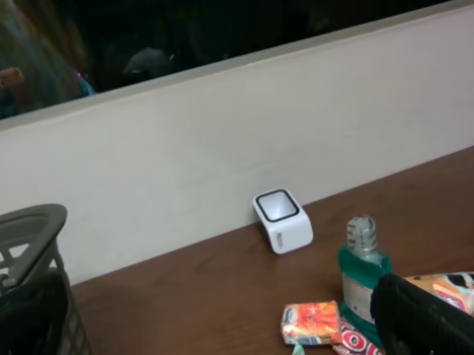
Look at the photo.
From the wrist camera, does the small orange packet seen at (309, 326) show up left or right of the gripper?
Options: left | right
right
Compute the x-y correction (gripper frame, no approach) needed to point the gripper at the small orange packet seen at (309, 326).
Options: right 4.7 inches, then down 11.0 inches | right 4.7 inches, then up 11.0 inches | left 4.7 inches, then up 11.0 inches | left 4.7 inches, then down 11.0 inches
right 4.7 inches, then down 11.0 inches
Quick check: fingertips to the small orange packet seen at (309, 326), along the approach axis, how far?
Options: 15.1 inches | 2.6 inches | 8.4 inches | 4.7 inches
8.4 inches
